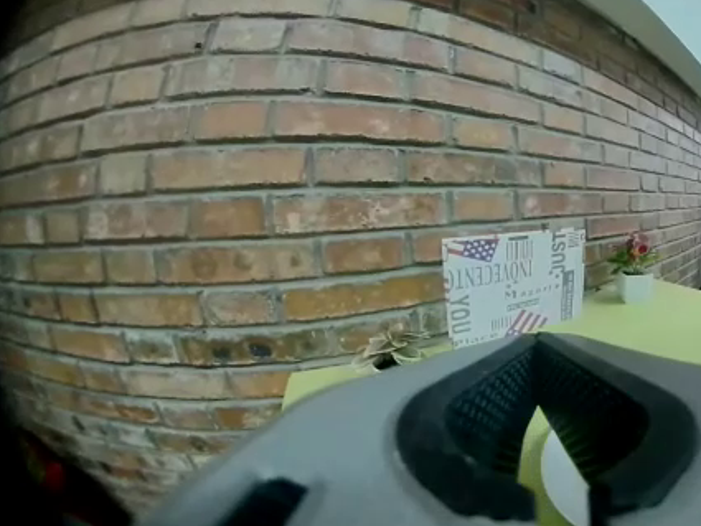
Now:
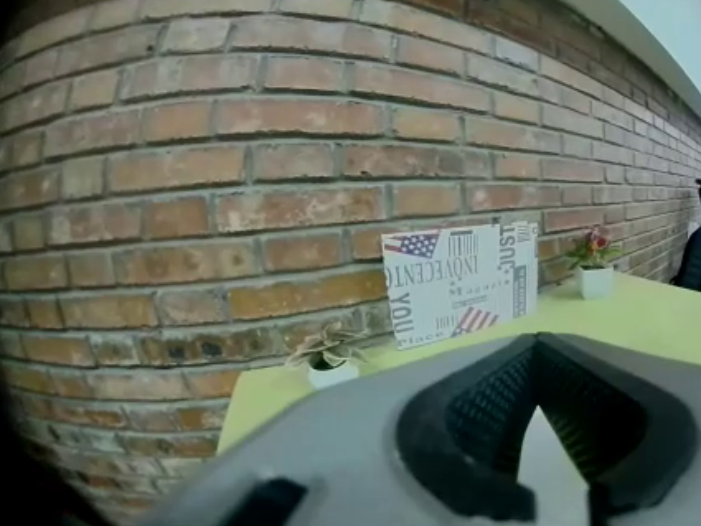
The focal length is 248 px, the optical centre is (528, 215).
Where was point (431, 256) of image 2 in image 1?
[490, 260]
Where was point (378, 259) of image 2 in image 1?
[438, 262]
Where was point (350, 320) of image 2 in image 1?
[408, 321]
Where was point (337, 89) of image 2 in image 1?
[399, 97]
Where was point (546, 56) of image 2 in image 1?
[588, 68]
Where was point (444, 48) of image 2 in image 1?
[498, 60]
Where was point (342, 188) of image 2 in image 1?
[405, 193]
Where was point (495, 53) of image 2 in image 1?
[543, 65]
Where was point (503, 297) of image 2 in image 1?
[553, 300]
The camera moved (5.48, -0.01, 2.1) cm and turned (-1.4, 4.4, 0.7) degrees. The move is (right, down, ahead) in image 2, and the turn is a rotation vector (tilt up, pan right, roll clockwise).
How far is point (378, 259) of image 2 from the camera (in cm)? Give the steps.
In image 1: (438, 262)
Lens distortion: too large to triangulate
Estimated depth ≈ 32.7 cm
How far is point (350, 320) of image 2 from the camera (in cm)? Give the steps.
In image 1: (408, 321)
Lens distortion: too large to triangulate
Estimated depth ≈ 30.1 cm
